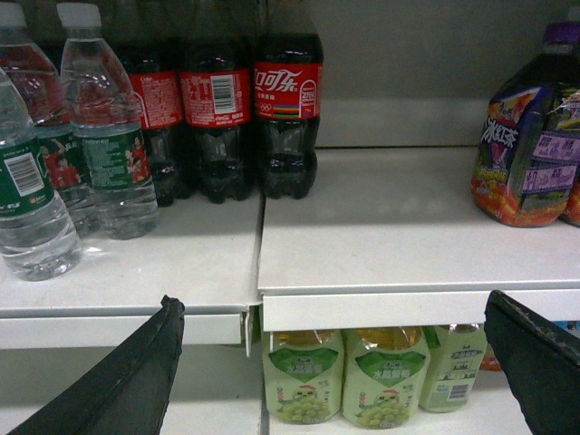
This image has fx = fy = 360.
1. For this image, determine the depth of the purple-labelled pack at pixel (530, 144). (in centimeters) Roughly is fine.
35 centimeters
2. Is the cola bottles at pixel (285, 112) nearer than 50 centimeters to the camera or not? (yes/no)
yes
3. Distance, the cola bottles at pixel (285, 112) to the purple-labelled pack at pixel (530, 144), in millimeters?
247 millimeters
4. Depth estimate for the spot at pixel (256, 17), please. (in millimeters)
448 millimeters
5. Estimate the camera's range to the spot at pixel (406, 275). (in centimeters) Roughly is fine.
33 centimeters
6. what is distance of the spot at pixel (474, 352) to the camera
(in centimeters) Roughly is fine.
40 centimeters
